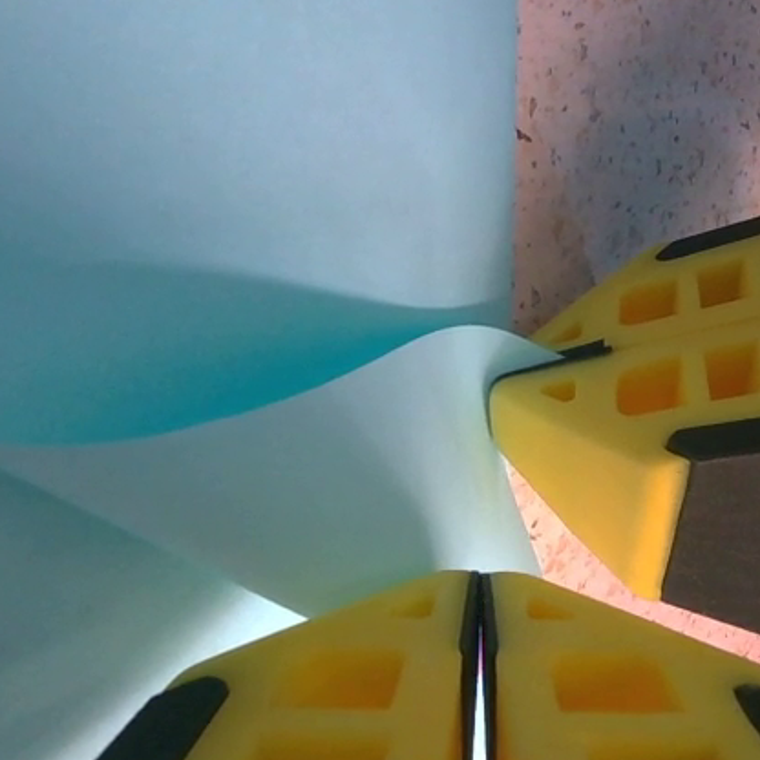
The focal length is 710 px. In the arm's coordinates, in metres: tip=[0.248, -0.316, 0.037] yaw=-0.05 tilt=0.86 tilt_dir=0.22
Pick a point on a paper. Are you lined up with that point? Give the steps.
Paper: at (348, 490)
Where the gripper would land if lowered vertically: (380, 549)
Gap right in the image ≈ -0.006 m
Gap up in the image ≈ 0.012 m
Image right, in the arm's axes = (cos(yaw), sin(yaw)) = (cos(-0.05), sin(-0.05)) = (0.999, -0.050)
Image up, in the arm's axes = (-sin(yaw), cos(yaw)) = (0.050, 0.999)
Move = gap right · image right + gap up · image up = -0.006 · (0.999, -0.050) + 0.012 · (0.050, 0.999) = (-0.005, 0.012) m
New position = tip + move = (0.248, -0.316) + (-0.005, 0.012) = (0.243, -0.304) m
Distance to move = √((-0.005)² + 0.012²) = 0.013 m
Lined up (within 0.02 m)? 0.013 < 0.02, so yes
